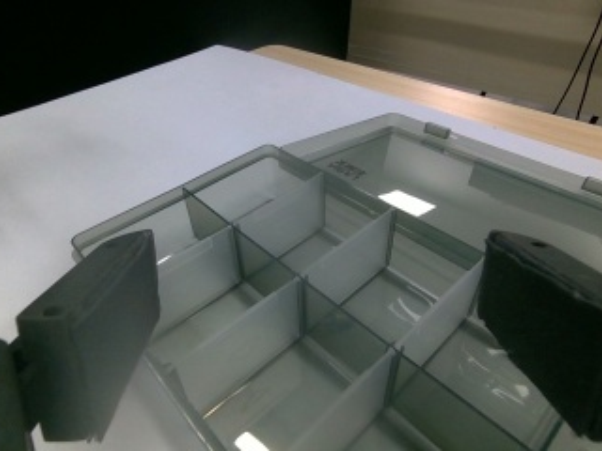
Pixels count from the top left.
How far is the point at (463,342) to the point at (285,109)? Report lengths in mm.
about 274mm

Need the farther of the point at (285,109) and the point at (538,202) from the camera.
the point at (285,109)

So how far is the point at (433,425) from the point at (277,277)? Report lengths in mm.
about 85mm

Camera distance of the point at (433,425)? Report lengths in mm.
about 148mm

